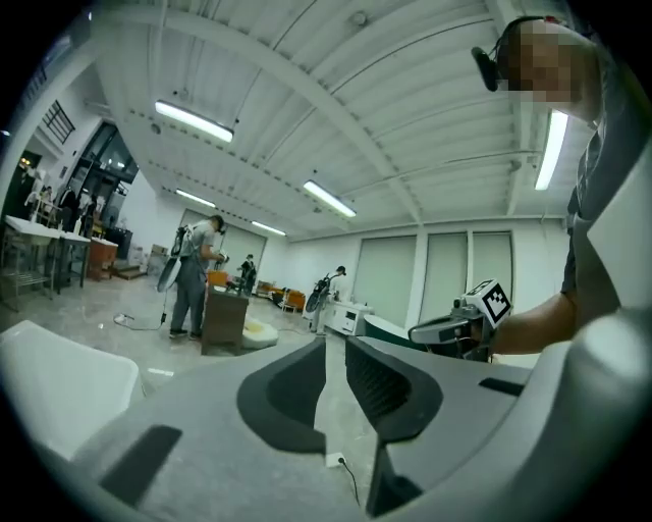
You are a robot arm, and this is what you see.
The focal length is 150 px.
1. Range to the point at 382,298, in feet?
11.1 feet
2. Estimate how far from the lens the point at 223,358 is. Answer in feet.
4.6 feet
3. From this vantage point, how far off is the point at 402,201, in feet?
7.8 feet
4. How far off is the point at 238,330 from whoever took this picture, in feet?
5.3 feet
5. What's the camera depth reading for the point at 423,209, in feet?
9.0 feet
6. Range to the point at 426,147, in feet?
4.8 feet
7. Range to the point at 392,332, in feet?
7.5 feet
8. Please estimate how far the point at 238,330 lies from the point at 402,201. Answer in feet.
10.0 feet
